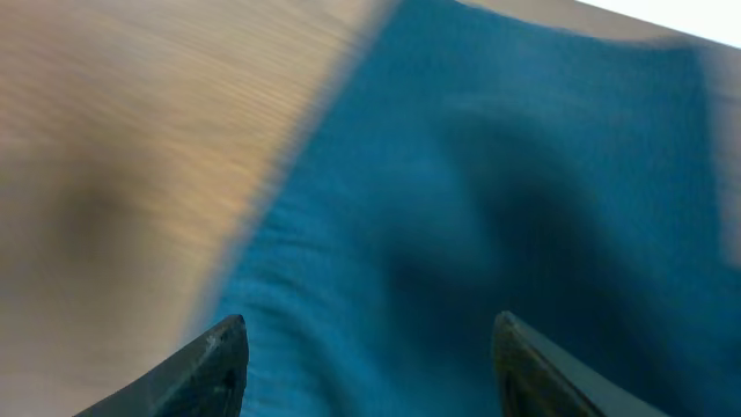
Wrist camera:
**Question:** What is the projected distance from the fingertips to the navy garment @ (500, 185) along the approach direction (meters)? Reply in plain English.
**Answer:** Along the gripper's pointing direction, the navy garment @ (500, 185) lies ahead of the fingertips by 0.182 meters.

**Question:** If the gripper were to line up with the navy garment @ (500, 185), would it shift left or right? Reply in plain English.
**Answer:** To bring the tool in line with the navy garment @ (500, 185), nudge it right.

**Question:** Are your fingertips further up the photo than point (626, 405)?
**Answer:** Yes.

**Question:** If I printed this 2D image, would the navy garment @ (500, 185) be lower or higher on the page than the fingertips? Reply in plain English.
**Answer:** The navy garment @ (500, 185) is higher in the 2D image.

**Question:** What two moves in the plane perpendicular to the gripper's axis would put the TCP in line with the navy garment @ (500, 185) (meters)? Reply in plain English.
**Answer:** The sideways and vertical offset from the gripper's axis to the navy garment @ (500, 185) is 0.095 meters right and 0.028 meters down.

